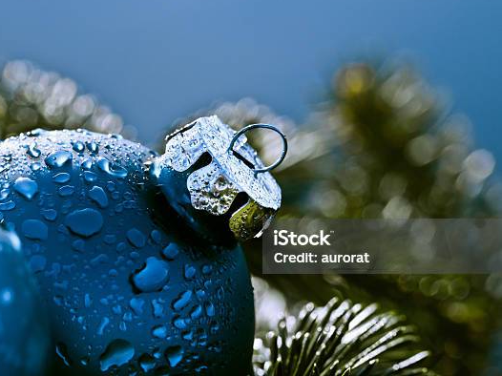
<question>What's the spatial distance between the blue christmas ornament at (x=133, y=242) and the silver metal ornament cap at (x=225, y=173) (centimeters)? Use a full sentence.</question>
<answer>distance from the blue christmas ornament at (x=133, y=242) to the silver metal ornament cap at (x=225, y=173) is roughly 2.1 centimeters</answer>
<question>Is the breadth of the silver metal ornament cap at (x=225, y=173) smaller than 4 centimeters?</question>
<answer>yes</answer>
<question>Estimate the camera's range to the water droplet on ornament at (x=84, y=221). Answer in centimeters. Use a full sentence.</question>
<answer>From where the picture was taken, the water droplet on ornament at (x=84, y=221) is about 18.1 centimeters away.</answer>
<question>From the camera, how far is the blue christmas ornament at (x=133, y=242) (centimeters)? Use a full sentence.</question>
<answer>From the viewpoint of this photo, the blue christmas ornament at (x=133, y=242) is 18.2 centimeters away.</answer>
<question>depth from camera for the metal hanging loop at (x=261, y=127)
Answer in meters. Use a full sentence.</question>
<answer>In camera coordinates, the metal hanging loop at (x=261, y=127) has a depth of 0.201 meters.</answer>
